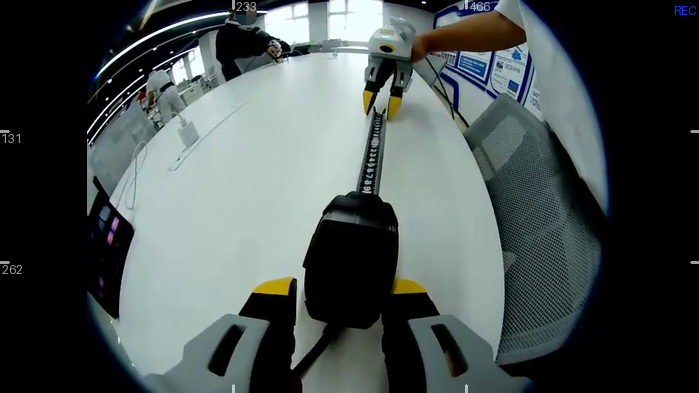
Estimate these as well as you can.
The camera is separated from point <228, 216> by 17.4 cm.
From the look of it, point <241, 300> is 12.0 cm from the camera.
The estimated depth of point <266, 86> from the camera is 50.2 cm.
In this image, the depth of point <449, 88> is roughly 240.6 cm.
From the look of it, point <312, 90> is 42.5 cm from the camera.
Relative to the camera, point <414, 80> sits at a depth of 57.4 cm.
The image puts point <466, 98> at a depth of 193.4 cm.
